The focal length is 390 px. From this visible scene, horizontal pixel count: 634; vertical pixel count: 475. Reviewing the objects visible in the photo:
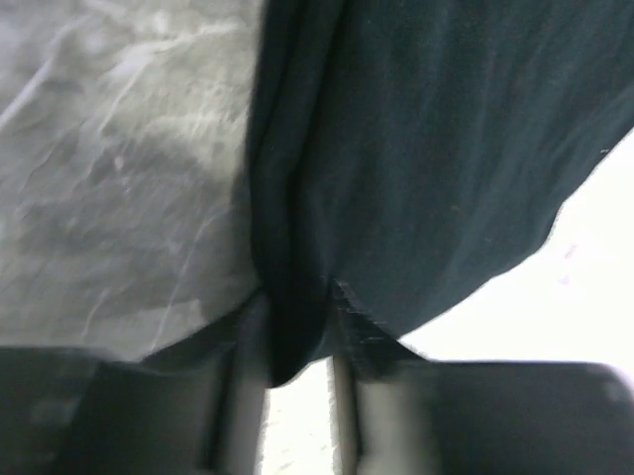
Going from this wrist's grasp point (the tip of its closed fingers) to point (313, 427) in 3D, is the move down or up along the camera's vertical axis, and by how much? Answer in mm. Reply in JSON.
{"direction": "down", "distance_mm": 111}

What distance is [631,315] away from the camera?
2.331ft

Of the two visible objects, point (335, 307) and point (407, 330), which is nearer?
point (335, 307)

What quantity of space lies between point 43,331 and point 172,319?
3.7 cm

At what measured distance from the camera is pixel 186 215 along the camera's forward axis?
0.360ft

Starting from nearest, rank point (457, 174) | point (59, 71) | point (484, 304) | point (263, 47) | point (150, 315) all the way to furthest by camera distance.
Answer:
point (59, 71), point (263, 47), point (150, 315), point (457, 174), point (484, 304)

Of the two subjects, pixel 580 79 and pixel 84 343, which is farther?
pixel 580 79

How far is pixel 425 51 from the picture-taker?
0.121 m

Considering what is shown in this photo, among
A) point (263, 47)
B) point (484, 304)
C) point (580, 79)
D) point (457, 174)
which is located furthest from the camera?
point (484, 304)

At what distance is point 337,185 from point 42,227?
8.2 centimetres

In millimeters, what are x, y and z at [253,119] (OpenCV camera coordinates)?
(-17, -33, 106)

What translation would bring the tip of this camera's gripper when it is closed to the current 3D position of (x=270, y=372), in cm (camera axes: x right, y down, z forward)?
(-1.2, 3.6, 0.8)

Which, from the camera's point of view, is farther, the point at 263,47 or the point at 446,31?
the point at 446,31

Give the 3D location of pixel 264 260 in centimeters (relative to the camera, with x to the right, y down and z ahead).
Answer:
(-1.7, 0.7, 13.2)

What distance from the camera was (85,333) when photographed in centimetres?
11.0

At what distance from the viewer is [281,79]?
0.344 feet

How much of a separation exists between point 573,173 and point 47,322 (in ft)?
0.981

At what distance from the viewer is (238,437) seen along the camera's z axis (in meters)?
0.105

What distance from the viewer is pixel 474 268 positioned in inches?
8.77

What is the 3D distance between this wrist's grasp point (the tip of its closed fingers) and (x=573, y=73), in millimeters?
174

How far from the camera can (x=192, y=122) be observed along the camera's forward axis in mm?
96

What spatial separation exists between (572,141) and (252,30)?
0.715ft

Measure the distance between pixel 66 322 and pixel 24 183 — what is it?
42mm

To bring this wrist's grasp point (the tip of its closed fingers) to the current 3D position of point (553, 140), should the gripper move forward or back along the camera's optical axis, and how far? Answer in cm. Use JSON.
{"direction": "forward", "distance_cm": 6.5}

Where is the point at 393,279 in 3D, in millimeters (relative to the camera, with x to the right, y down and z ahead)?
(35, 18, 175)

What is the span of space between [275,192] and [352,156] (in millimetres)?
28

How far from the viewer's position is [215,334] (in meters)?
0.091
